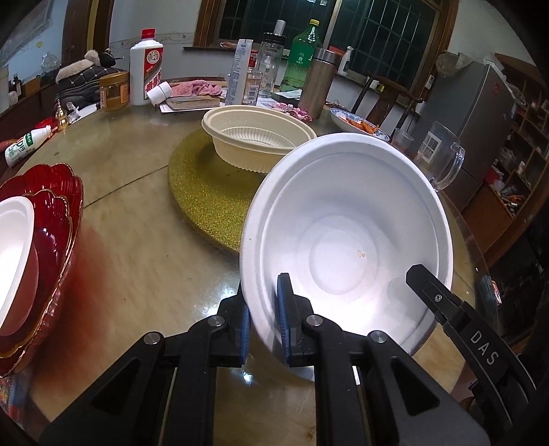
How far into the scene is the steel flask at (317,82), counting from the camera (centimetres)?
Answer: 41.1
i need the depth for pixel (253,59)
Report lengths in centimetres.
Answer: 35.8
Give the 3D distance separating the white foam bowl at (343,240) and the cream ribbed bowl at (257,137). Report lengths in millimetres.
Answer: 223
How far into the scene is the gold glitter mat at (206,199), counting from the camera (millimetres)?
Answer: 212
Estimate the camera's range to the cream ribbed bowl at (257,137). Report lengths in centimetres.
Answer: 30.5
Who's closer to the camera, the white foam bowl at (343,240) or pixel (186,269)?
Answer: white foam bowl at (343,240)
